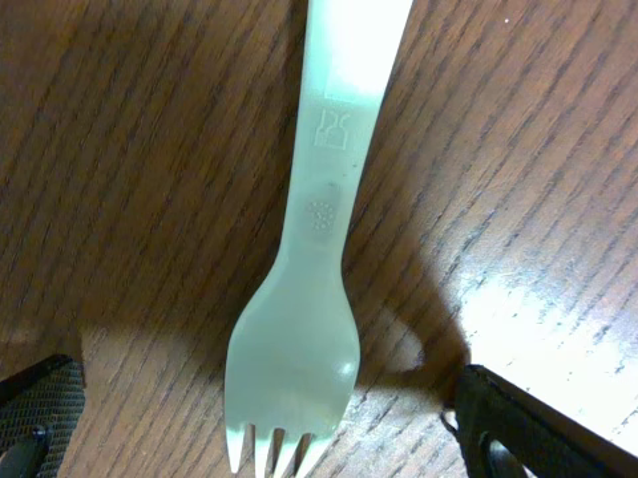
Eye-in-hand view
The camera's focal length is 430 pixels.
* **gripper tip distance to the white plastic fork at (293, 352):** 1.3 cm.
